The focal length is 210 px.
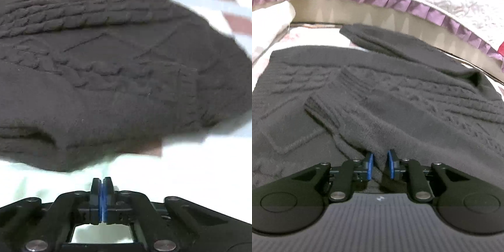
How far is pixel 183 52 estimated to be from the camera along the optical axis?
0.240 metres

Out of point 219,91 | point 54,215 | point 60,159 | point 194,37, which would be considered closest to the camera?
point 54,215

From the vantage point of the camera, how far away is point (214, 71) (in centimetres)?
21.8

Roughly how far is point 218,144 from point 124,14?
20.6 centimetres

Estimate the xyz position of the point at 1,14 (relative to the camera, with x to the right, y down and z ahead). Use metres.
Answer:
(-0.218, -0.206, 0.305)

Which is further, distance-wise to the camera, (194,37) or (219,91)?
(194,37)

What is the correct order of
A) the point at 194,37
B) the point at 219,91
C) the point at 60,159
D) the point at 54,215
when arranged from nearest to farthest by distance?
the point at 54,215, the point at 60,159, the point at 219,91, the point at 194,37

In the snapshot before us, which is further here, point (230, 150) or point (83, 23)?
point (83, 23)

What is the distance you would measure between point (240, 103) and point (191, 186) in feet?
0.318

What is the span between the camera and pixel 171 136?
19.4 centimetres

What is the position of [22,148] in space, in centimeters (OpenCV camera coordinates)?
(-8.5, 1.8, 16.2)

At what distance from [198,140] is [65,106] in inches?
4.99

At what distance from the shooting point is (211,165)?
0.585 feet

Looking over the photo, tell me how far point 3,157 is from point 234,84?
0.234 meters

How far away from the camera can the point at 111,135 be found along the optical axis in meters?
0.182

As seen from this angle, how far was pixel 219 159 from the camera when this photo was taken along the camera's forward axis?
0.181 meters

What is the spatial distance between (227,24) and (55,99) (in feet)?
0.985

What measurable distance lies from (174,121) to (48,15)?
242mm

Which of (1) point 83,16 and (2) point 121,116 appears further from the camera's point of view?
(1) point 83,16

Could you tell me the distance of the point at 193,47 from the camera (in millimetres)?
239

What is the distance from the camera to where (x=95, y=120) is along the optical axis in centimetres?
18.5

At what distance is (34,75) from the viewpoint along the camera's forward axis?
0.224 meters

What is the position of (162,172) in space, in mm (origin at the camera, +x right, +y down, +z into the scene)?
(31, 38, 176)
